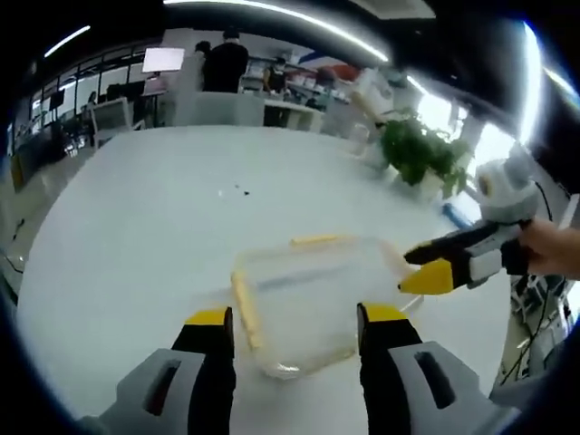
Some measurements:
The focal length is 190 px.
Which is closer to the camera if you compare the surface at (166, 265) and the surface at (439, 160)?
the surface at (166, 265)
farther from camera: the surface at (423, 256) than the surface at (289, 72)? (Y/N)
N
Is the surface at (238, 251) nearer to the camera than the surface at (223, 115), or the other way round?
the surface at (238, 251)
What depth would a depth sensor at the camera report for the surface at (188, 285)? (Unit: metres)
0.183m
